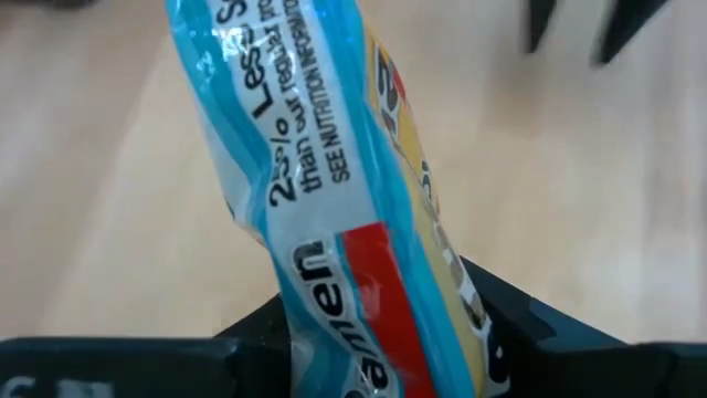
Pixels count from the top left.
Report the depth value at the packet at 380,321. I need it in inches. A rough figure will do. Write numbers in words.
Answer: two inches
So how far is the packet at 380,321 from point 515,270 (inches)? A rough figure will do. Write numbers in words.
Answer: nine inches
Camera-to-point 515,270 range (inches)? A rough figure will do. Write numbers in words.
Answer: ten inches
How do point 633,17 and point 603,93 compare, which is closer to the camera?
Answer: point 633,17
